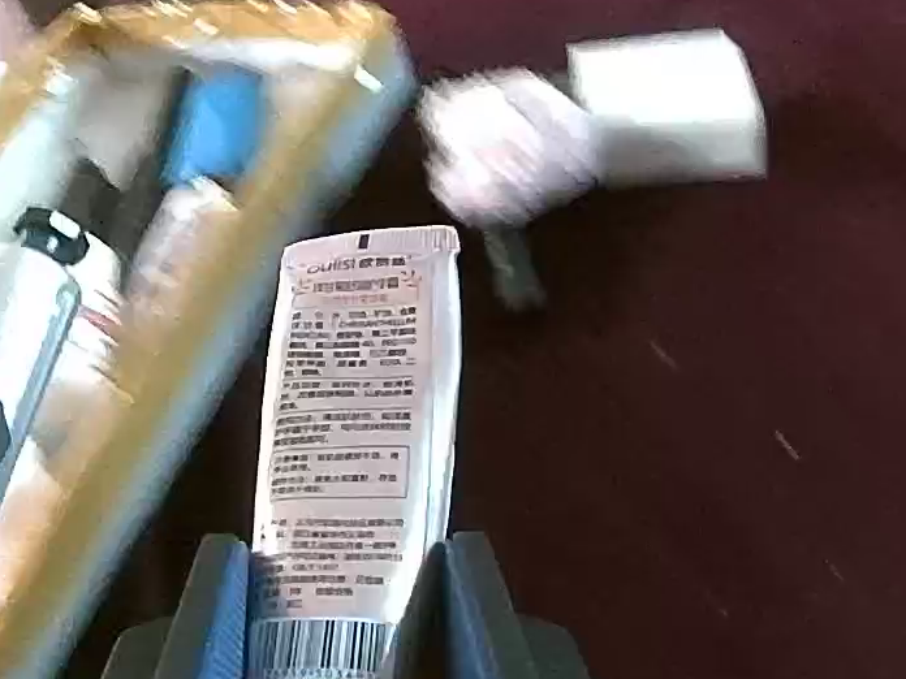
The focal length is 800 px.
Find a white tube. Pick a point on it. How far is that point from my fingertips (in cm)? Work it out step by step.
Where the fingertips would meet: pixel (345, 577), depth ~ 12.9 cm
White tube: pixel (359, 414), depth ~ 13.2 cm
Forward = object depth - fingertip depth = 13.2 - 12.9 = 0.3 cm
Right of the fingertips ~ 0.2 cm
Down from the fingertips ~ -2.7 cm
Total distance = sqrt(forward**2 + right**2 + down**2) = sqrt(0.3**2 + 0.2**2 + (-2.7)**2) = 2.7 cm
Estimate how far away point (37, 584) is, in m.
0.20
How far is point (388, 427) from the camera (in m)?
0.13
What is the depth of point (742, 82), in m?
0.22
